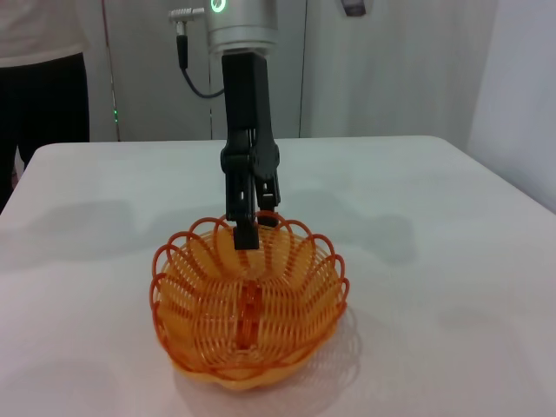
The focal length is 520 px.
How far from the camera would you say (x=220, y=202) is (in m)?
0.576

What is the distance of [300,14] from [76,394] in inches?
49.35

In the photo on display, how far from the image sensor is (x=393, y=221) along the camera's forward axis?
558mm

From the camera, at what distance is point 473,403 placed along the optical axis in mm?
349

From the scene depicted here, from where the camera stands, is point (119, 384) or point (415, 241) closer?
point (119, 384)

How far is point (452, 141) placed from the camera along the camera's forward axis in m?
0.834

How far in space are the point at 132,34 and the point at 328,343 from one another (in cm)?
110.9

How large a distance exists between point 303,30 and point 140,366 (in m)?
1.225

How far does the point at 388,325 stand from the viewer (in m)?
0.410

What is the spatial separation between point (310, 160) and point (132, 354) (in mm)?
394

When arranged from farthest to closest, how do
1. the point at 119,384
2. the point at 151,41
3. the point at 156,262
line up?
the point at 151,41
the point at 156,262
the point at 119,384

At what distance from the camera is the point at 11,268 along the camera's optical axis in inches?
17.49

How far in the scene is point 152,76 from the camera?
1.331 meters

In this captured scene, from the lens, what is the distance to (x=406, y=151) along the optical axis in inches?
29.40

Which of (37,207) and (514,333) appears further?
(37,207)

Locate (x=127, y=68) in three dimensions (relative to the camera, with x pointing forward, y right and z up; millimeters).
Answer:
(1320, -390, 353)

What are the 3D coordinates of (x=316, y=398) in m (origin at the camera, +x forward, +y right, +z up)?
(0.344, 0.021, -0.123)
